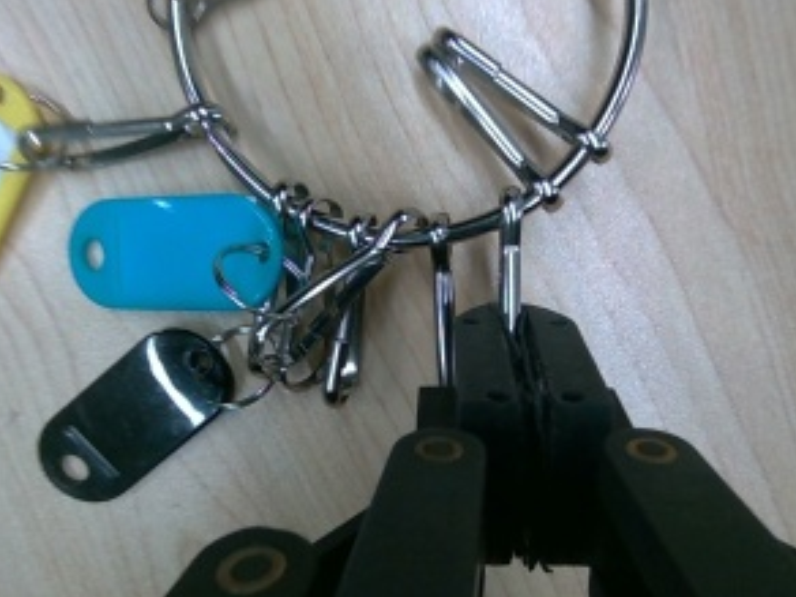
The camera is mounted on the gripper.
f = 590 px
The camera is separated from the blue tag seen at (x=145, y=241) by 11 centimeters.
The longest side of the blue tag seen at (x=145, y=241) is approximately 4 centimeters.
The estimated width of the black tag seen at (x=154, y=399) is 2 centimeters.
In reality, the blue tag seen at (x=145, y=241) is 2 centimeters wide.
